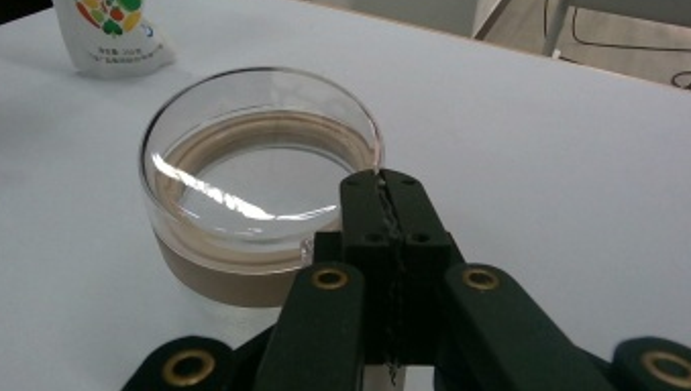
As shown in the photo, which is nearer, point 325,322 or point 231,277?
point 325,322

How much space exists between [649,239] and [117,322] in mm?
288

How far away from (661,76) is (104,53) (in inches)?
80.18

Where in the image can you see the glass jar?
(259, 176)

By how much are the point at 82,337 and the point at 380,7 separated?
1801 millimetres

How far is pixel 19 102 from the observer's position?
34.9 cm

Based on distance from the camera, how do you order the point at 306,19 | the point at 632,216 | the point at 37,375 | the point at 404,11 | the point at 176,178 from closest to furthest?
the point at 176,178
the point at 37,375
the point at 632,216
the point at 306,19
the point at 404,11

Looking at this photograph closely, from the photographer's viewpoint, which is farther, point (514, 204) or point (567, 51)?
point (567, 51)

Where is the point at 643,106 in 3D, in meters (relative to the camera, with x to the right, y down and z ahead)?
(0.238, -0.071, 0.352)

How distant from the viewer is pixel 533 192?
28.1 centimetres

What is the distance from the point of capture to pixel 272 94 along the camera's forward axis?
0.566ft

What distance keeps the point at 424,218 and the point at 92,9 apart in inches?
14.08

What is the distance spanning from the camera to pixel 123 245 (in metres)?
0.25

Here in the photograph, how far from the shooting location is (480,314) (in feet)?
0.21

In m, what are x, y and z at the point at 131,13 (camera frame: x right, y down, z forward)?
(-0.167, -0.142, 0.337)

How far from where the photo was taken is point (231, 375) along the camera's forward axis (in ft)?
0.18

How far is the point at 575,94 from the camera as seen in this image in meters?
0.36

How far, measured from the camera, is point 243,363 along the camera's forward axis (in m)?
0.06
